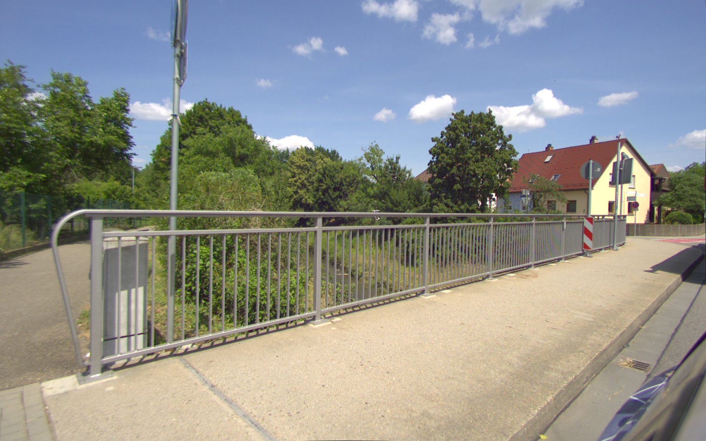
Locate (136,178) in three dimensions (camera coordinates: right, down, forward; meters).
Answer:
(-39.24, -6.78, 67.61)

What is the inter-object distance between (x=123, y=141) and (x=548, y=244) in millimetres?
17516

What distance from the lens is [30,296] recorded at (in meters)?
5.87

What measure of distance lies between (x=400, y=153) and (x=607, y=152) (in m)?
22.5

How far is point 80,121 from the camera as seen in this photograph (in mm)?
15995

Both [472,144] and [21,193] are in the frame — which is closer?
[21,193]

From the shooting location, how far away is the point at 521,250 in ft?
27.6

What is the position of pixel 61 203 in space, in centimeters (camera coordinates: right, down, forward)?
(-1434, -60, 1825)

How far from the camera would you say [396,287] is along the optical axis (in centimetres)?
2793

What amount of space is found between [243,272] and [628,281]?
754 centimetres

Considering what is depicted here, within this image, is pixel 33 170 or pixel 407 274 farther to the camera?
pixel 407 274

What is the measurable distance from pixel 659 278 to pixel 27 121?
1975cm

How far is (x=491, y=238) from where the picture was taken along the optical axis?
24.4 ft

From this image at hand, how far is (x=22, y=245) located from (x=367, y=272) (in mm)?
26185

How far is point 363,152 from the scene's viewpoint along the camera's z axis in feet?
169

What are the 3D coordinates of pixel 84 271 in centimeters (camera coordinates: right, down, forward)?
(-609, 122, 843)

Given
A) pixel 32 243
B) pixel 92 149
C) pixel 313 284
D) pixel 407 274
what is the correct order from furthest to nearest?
pixel 407 274
pixel 313 284
pixel 92 149
pixel 32 243

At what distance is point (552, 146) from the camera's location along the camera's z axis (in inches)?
1759

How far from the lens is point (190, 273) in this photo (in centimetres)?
628

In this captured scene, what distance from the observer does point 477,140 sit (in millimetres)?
33919

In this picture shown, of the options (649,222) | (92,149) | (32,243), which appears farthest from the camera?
(649,222)

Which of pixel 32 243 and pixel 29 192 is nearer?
pixel 32 243

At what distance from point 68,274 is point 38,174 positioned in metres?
14.9
